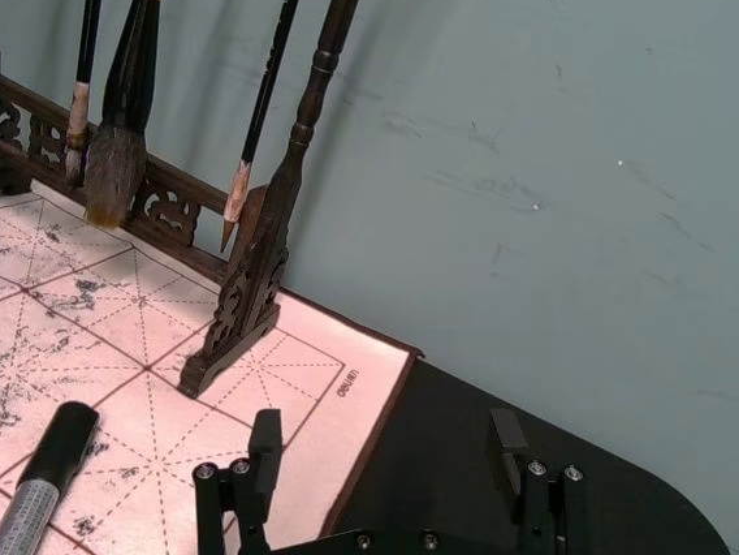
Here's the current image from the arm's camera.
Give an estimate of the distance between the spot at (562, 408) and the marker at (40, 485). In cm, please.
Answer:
36.0
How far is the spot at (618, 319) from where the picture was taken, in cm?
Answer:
38.4
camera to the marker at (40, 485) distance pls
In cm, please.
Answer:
22.2
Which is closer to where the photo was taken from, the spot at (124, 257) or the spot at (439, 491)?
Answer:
spot at (439, 491)
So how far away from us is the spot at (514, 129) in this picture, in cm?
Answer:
36.3
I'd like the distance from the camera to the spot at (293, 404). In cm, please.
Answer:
33.8
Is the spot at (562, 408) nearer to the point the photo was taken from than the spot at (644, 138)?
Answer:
no
